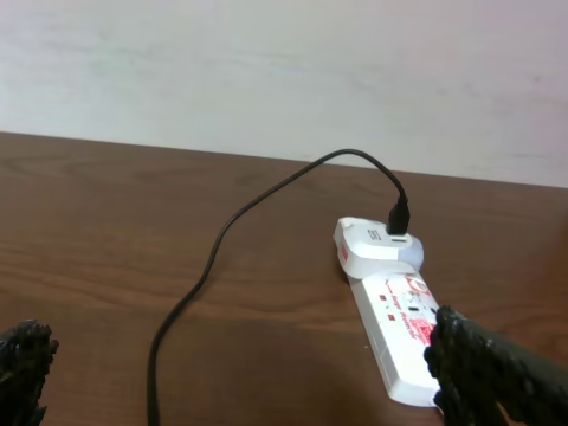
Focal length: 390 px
(1) What about the charger at (207, 263), within 70 cm of the jaw tips?
Solution: Yep.
(2) How far does the socket at (397, 329) sit from the gripper fingertips? (in cm)
Solution: The gap between the jaw tips and the socket at (397, 329) is about 24.2 cm.
